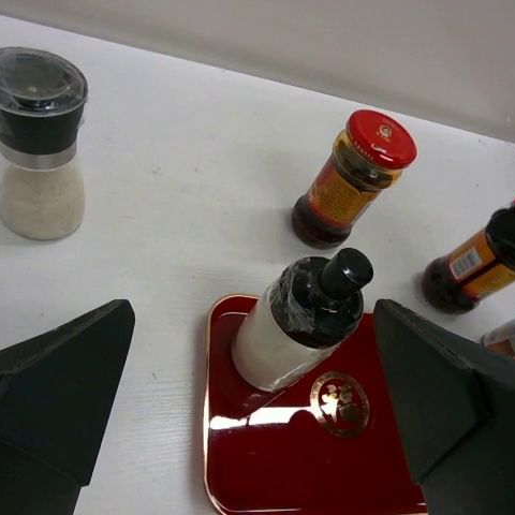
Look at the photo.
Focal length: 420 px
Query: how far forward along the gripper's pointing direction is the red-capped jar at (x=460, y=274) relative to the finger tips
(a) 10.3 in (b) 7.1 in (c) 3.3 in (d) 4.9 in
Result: b
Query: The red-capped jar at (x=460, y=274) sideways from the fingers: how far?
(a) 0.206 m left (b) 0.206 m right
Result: b
